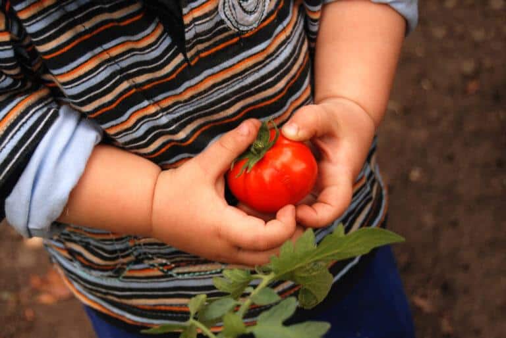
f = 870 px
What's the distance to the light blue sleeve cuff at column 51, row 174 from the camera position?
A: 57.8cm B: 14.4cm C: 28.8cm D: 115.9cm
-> A
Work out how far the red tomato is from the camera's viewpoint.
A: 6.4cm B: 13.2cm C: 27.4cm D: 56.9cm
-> D
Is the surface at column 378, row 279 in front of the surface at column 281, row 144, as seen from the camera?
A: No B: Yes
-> A
